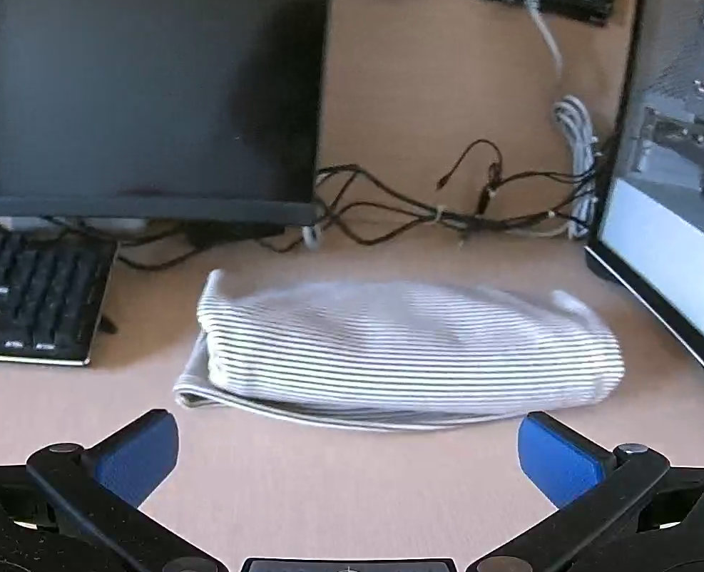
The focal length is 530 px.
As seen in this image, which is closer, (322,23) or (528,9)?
(322,23)

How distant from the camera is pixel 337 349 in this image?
33.3 centimetres

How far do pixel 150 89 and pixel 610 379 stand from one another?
39.7 centimetres

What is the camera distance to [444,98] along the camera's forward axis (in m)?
0.591

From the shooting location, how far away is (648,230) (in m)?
0.514

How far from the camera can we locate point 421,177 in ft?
2.059

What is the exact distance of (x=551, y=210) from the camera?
2.100 ft

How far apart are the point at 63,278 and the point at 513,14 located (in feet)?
1.801

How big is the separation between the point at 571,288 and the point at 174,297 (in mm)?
419

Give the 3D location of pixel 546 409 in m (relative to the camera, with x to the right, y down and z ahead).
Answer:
(0.139, 0.088, 0.359)

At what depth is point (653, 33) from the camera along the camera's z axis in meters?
0.470

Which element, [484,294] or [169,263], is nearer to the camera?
[484,294]

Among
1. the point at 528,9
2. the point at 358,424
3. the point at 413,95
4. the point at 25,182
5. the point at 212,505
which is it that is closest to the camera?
the point at 212,505

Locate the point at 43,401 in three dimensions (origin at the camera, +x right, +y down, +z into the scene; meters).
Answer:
(-0.214, 0.080, 0.322)

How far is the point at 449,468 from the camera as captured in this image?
12.63 inches

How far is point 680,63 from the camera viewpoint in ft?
1.436

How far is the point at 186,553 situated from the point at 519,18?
64.2cm

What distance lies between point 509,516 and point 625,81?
497 mm

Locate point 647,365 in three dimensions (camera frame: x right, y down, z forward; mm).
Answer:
(275, 74, 441)

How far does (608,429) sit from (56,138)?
486 millimetres

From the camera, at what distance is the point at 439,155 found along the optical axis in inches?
24.38

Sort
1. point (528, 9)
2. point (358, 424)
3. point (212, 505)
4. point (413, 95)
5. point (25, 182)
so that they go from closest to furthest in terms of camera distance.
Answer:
1. point (212, 505)
2. point (358, 424)
3. point (25, 182)
4. point (528, 9)
5. point (413, 95)
